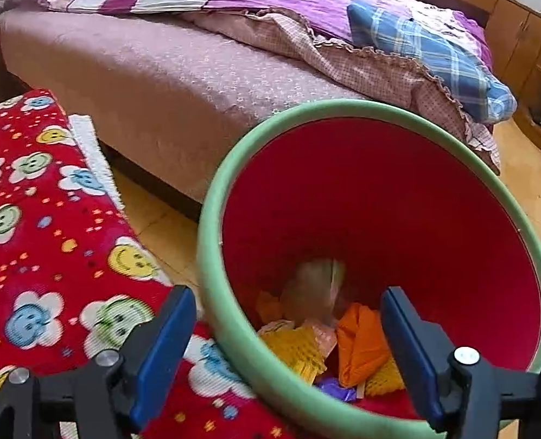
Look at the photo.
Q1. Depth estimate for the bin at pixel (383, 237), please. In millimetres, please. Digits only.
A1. 314

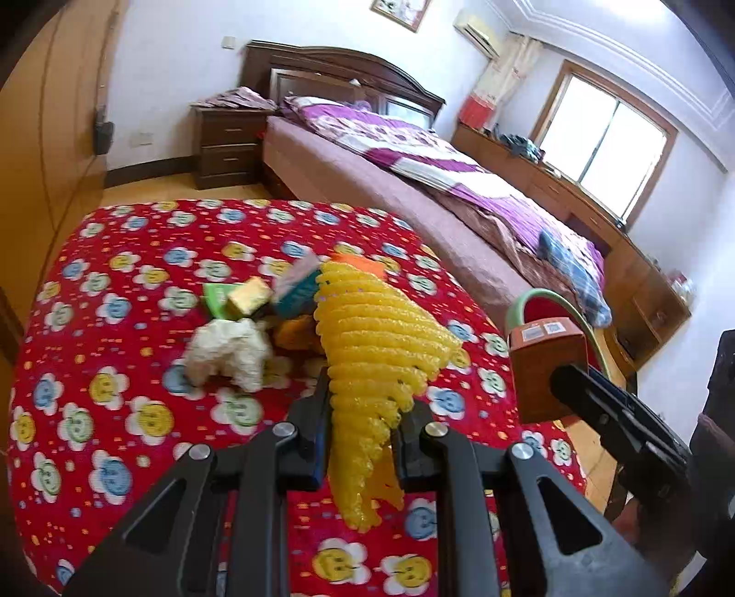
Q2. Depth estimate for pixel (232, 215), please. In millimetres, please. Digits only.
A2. 355

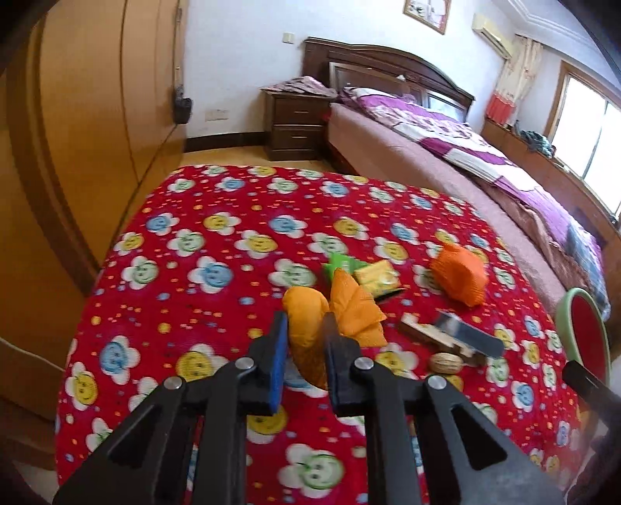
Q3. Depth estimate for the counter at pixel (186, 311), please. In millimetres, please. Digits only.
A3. 171

